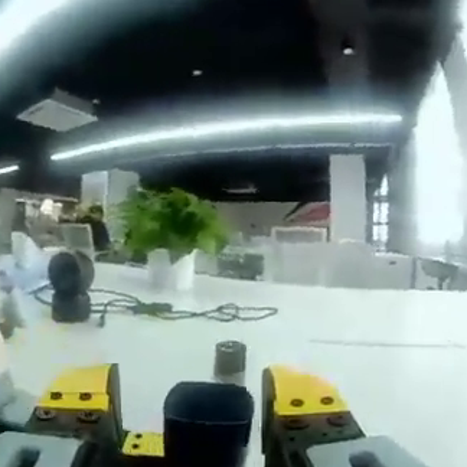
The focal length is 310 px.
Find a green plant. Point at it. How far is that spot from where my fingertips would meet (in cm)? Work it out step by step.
Where the fingertips would meet: pixel (229, 347), depth ~ 12.8 cm
Green plant: pixel (175, 221), depth ~ 86.2 cm
Forward = object depth - fingertip depth = 86.2 - 12.8 = 73.4 cm
Right of the fingertips ~ -9.2 cm
Down from the fingertips ~ -6.0 cm
Total distance = sqrt(forward**2 + right**2 + down**2) = sqrt(73.4**2 + (-9.2)**2 + (-6.0)**2) = 74.2 cm
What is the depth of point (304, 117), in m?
3.536
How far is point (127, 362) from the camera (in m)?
0.376
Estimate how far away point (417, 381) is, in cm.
27.8
